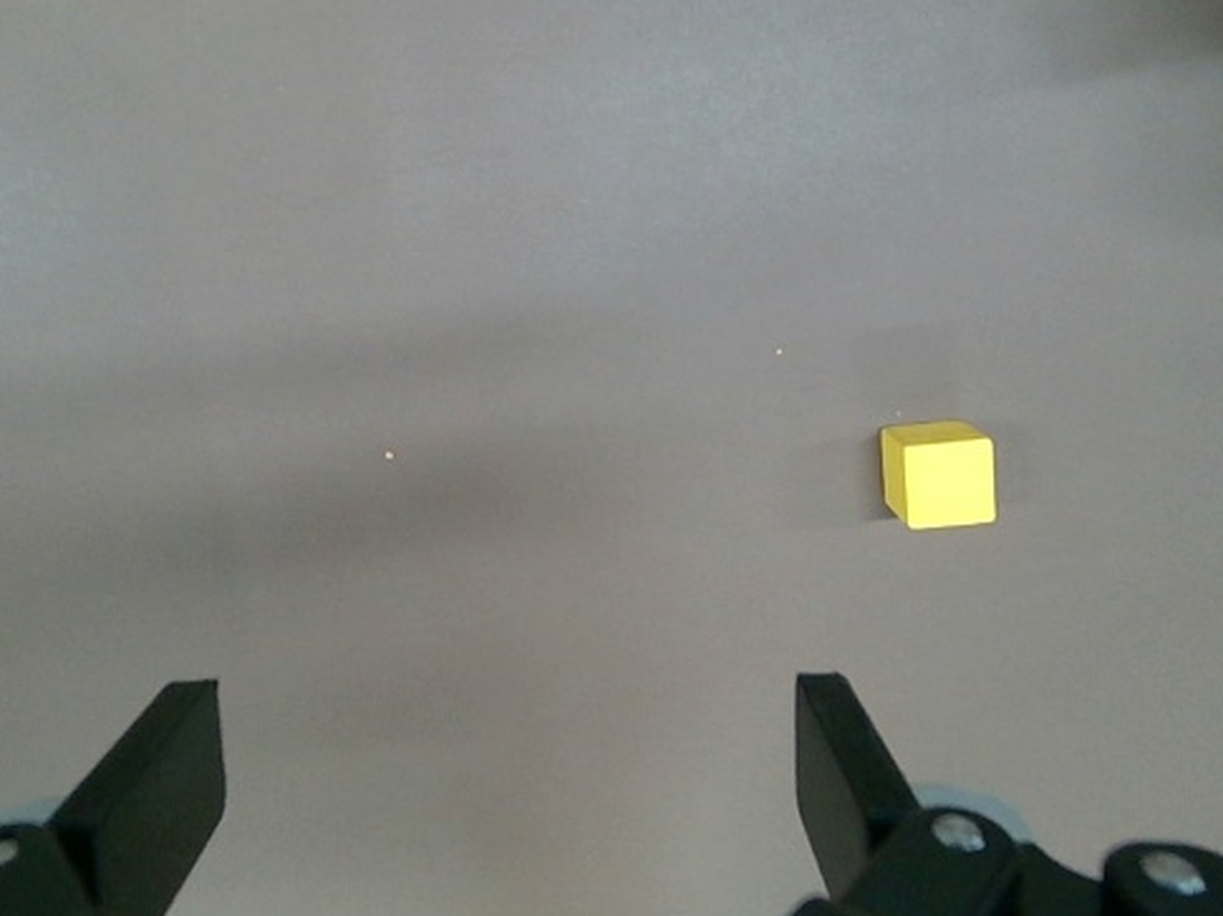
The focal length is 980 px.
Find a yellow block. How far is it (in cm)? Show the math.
Position in the image: (934, 463)
Edges: (883, 478), (994, 471)
Span in the image = sqrt((994 - 883)^2 + (478 - 471)^2) = 111 px
Real span: about 6.1 cm
Distance = focal length * real span / span in the image = 980 * 6.1 / 111 = 53.9 cm
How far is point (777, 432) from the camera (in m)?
0.598
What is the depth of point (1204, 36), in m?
0.556
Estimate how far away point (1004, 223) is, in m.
0.575
